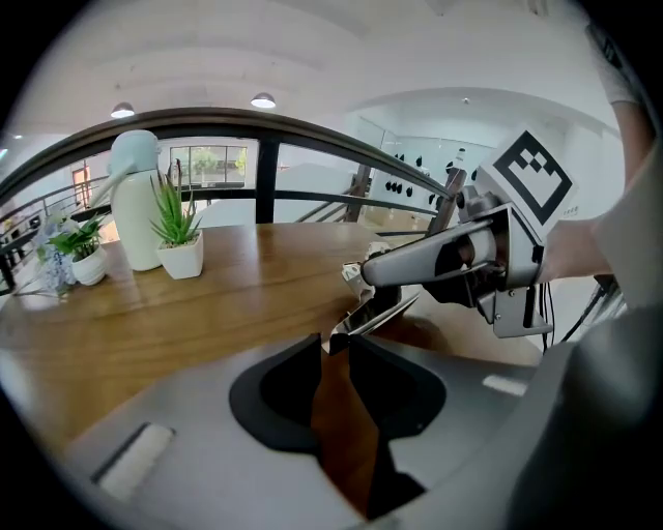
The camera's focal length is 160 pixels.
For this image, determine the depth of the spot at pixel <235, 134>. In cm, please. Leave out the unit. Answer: 29.6
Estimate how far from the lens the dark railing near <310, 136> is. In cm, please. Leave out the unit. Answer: 39.1
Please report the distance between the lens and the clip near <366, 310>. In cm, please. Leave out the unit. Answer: 12.9
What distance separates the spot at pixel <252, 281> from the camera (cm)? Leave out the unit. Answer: 17.9
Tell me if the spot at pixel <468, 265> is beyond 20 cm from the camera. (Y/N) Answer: N
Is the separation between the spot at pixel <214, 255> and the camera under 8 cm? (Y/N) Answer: N
